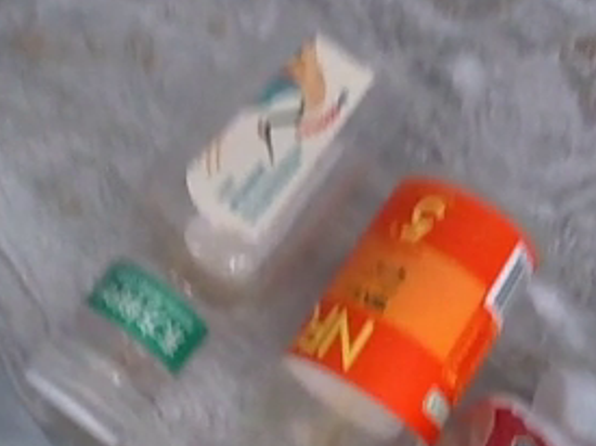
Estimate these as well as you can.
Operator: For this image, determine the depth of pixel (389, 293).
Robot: About 11 in.
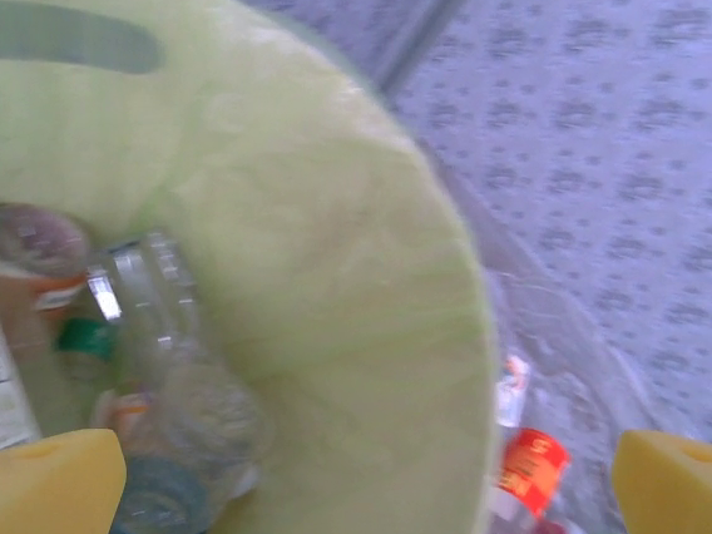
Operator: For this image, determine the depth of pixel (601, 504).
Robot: About 22 in.
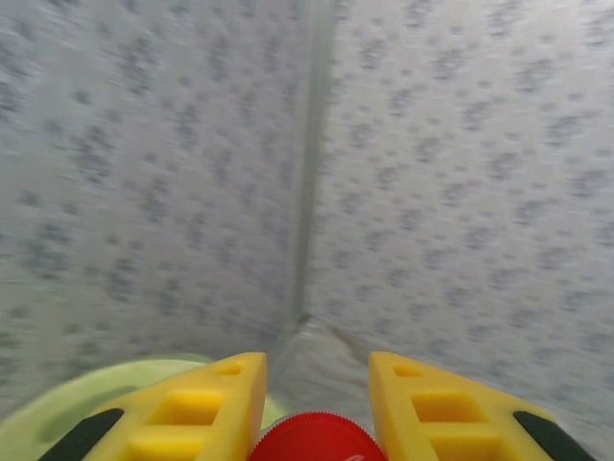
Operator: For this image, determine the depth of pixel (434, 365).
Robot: About 31 in.
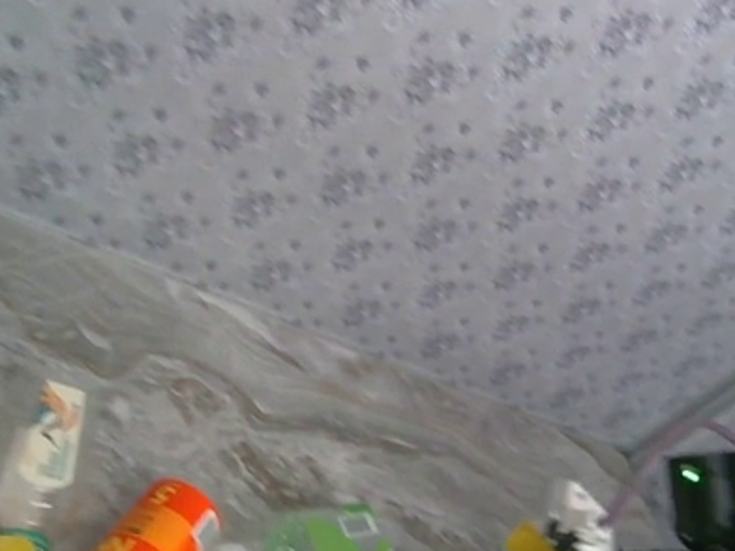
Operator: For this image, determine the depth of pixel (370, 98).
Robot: About 25 in.
